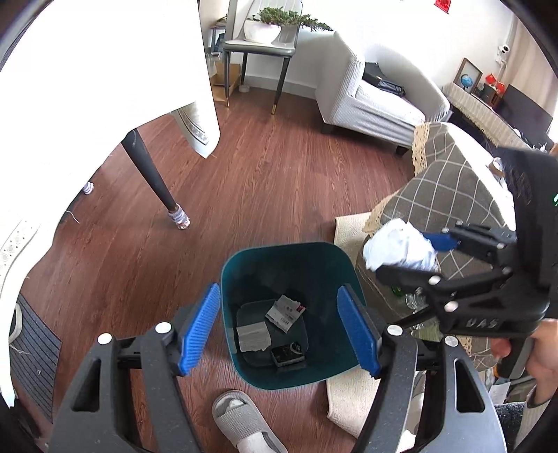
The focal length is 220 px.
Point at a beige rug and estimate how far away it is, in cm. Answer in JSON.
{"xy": [349, 397], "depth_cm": 43.0}
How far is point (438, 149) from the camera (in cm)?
27.0
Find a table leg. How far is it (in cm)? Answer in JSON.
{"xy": [153, 181], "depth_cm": 44.9}
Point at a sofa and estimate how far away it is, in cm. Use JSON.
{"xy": [377, 101], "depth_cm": 85.6}
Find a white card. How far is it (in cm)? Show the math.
Location: (284, 312)
Opposite edges: (274, 325), (294, 300)
Span in pixels = √((294 − 274)² + (325 − 300)²) = 32 px
Real span ≈ 8.4 cm
Distance = focal length × real span ÷ span in pixels = 220 × 8.4 ÷ 32 = 57.8 cm
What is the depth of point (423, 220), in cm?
27.8
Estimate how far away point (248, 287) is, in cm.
46.8
